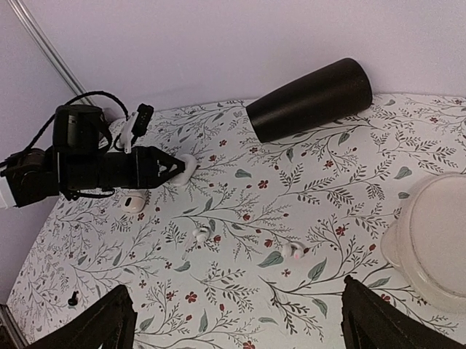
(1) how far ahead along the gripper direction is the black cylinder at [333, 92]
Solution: 12.4 inches
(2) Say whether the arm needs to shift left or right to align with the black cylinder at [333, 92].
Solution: right
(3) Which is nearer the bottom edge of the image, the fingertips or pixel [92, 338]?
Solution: pixel [92, 338]
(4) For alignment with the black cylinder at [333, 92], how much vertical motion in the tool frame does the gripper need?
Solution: up by 2.0 inches
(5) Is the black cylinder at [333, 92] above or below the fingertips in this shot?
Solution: above
